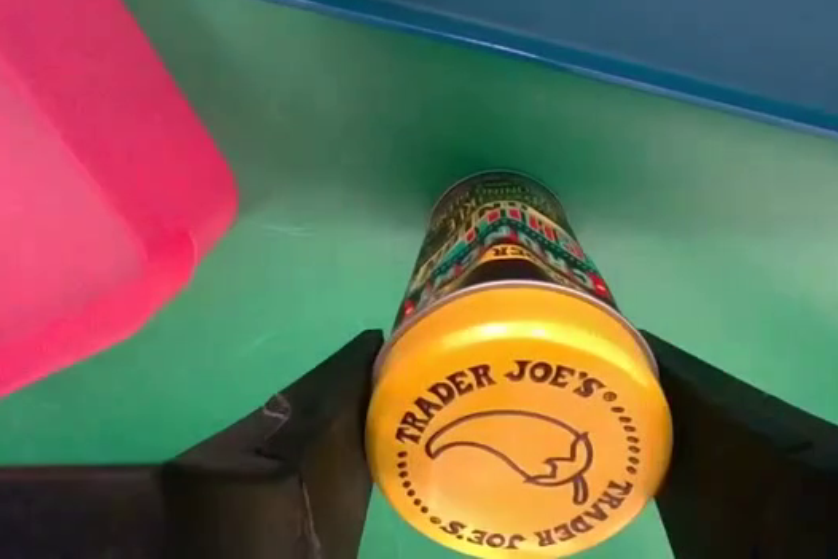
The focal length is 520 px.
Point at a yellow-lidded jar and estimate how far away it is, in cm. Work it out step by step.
Position in the image: (520, 418)
Endpoints: (370, 462), (614, 310)
Span in pixels = √((614 - 370)² + (462 - 310)²) = 287 px
Physical span ≈ 4.5 cm
Distance from the camera = focal length × physical span / span in pixels = 520 × 4.5 / 287 = 8.2 cm
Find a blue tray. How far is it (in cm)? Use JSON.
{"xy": [835, 59], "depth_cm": 15.7}
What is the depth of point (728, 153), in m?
0.171
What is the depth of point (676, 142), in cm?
17.1
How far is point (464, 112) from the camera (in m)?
0.170
